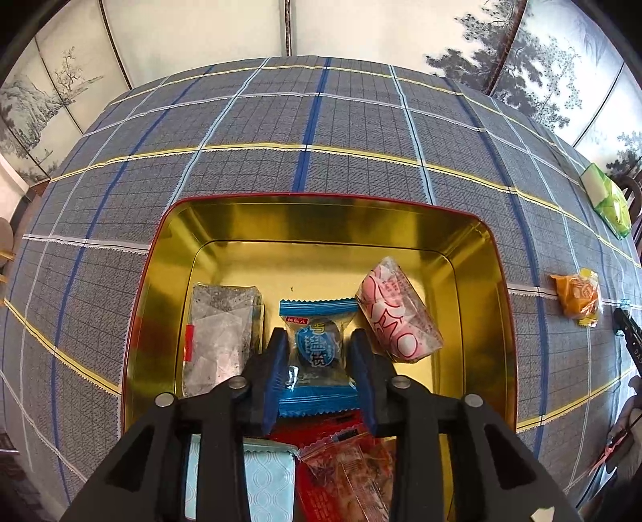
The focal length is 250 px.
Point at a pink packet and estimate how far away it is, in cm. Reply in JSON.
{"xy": [397, 317], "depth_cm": 10.8}
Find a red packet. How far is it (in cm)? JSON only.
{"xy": [345, 474], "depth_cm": 8.3}
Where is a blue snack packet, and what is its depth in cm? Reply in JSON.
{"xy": [317, 361], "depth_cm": 11.1}
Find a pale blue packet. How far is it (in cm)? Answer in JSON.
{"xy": [265, 478], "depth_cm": 7.9}
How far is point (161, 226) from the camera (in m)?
0.104
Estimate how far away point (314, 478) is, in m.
0.086
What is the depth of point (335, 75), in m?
0.265
